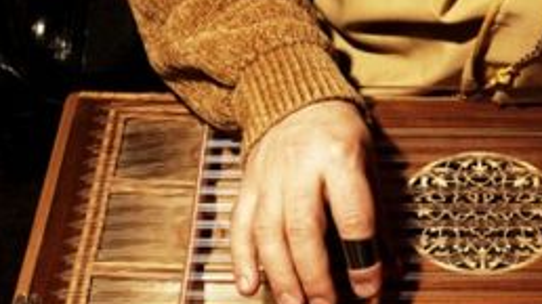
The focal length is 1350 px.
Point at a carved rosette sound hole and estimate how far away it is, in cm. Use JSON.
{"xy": [484, 212], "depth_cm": 94.2}
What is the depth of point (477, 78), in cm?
99.3
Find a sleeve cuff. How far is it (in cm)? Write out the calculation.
Pixel: (286, 87)
Edges: (234, 107), (337, 68)
Span in pixels = sqrt((337 - 234)^2 + (107 - 68)^2) = 110 px
Actual span: about 7.5 cm
Distance = focal length * actual span / span in pixels = 1350 * 7.5 / 110 = 92.0 cm
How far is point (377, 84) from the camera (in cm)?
101.9
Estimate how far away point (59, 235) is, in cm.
97.0
